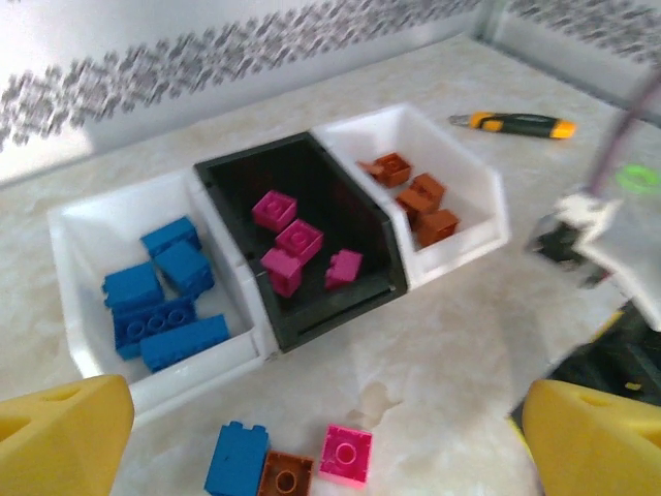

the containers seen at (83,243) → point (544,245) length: 13.4 inches
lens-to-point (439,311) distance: 14.4 inches
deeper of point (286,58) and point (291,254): point (286,58)
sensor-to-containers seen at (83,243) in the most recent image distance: 13.2 inches
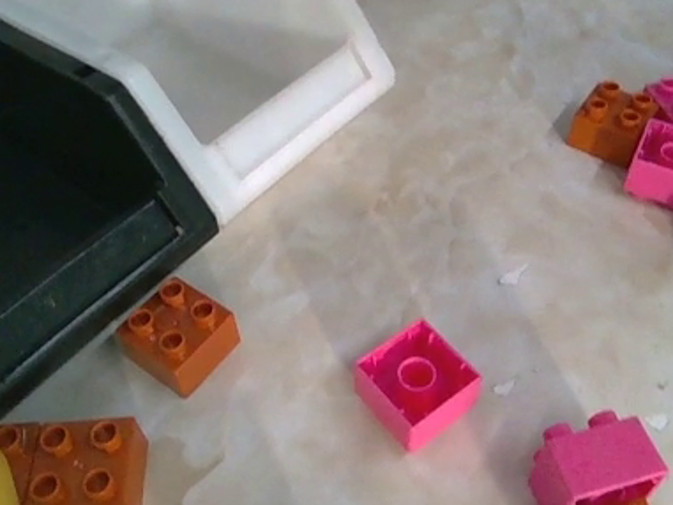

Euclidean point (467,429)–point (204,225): 4.9 inches
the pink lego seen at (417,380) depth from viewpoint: 9.6 inches
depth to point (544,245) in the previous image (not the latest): 8.5 inches
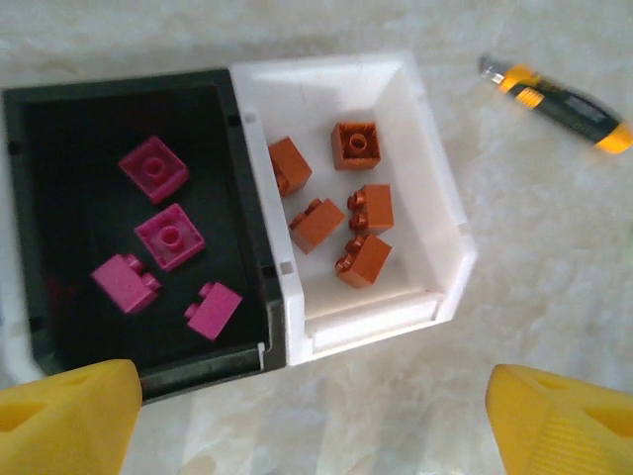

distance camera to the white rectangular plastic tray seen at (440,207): 9.7 inches
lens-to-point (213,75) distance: 8.8 inches
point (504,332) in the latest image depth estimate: 12.3 inches
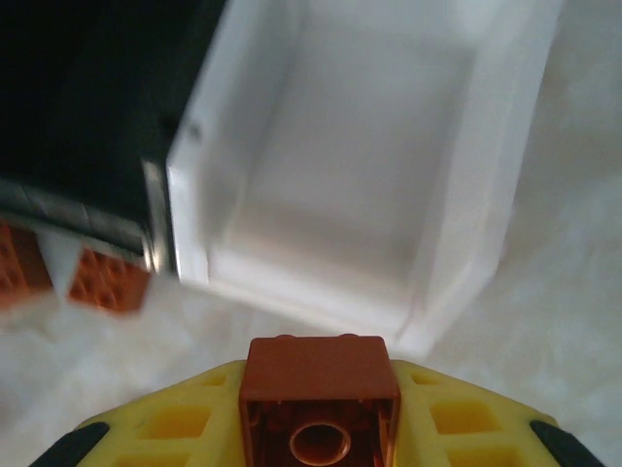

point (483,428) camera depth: 2.8 inches
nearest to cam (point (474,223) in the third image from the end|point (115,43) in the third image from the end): point (474,223) in the third image from the end
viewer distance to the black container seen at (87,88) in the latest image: 8.7 inches
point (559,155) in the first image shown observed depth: 20.6 inches
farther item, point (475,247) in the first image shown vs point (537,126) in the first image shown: point (537,126) in the first image shown
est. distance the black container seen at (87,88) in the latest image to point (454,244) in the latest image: 8.6 inches
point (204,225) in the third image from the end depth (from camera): 10.7 inches
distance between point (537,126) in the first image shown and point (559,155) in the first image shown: 1.9 inches
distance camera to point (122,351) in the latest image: 8.1 inches
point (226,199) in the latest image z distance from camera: 7.2 inches
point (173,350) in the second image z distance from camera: 9.7 inches
